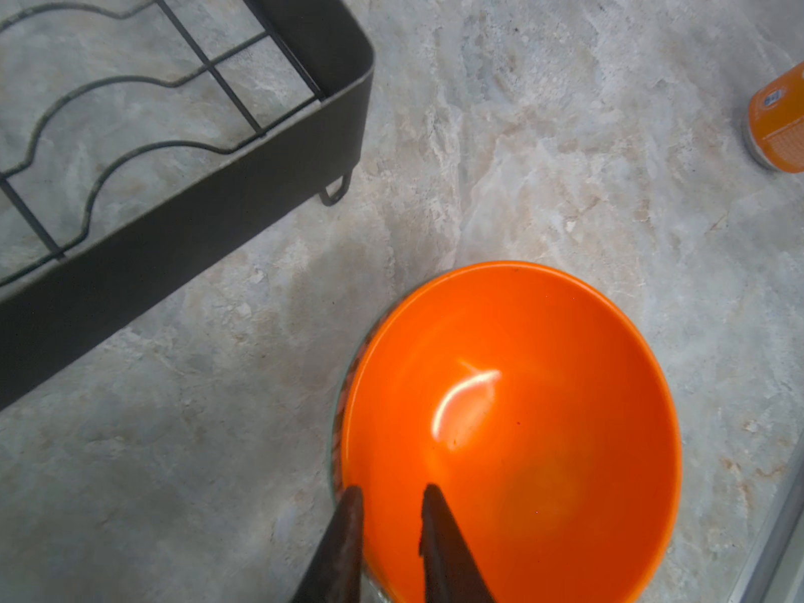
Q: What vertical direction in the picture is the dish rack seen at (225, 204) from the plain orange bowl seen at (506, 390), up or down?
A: up
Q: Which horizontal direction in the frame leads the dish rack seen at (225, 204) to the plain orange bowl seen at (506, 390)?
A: right
